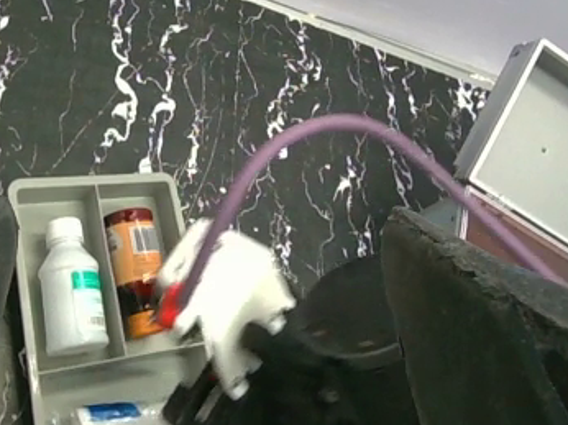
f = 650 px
The left/right displacement of the tray @ column 140, row 370 relative to the tool tip is 0.049 m to the left.
To reach the white bottle, the hand has to go left.
Moving straight along its axis, the tool tip reaches the level of the tray @ column 140, row 370 after 0.105 m.
